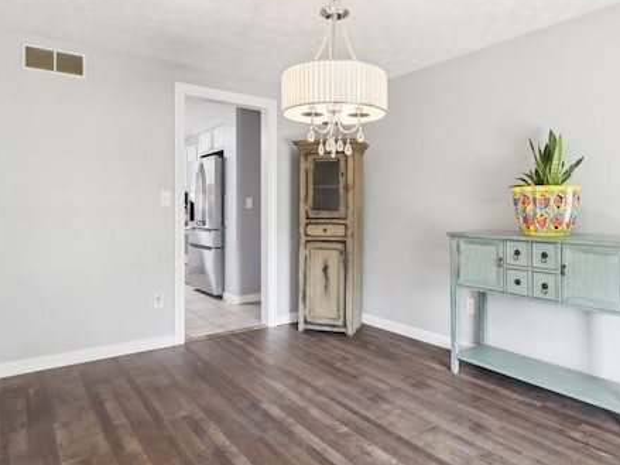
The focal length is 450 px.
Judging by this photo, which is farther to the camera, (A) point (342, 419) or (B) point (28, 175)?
(B) point (28, 175)

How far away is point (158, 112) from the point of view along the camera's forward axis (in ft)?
12.1

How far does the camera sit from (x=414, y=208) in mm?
3891

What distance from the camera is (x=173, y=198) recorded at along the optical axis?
378 cm

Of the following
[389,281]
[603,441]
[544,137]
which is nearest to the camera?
[603,441]

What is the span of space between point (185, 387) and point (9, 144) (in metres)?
2.04

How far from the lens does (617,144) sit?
255 centimetres

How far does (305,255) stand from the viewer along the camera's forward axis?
4165 mm

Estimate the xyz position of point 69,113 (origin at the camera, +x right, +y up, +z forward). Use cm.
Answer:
(-175, 87, 332)

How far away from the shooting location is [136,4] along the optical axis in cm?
264

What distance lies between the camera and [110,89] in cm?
347

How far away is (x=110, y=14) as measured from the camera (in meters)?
2.79

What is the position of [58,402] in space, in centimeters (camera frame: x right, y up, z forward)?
(-148, -100, 278)

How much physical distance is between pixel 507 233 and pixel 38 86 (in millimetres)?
3420

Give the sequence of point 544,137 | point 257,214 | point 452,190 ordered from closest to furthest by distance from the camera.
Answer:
point 544,137
point 452,190
point 257,214

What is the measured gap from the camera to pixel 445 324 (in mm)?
3659

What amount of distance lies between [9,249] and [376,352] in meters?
2.75

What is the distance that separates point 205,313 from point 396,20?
139 inches

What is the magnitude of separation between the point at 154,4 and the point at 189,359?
2462mm

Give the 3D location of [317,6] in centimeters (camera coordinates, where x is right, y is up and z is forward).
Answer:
(5, 135, 260)

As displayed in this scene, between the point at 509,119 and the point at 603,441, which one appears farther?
the point at 509,119

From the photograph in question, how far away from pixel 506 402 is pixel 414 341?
1.24 meters

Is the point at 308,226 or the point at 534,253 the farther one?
the point at 308,226
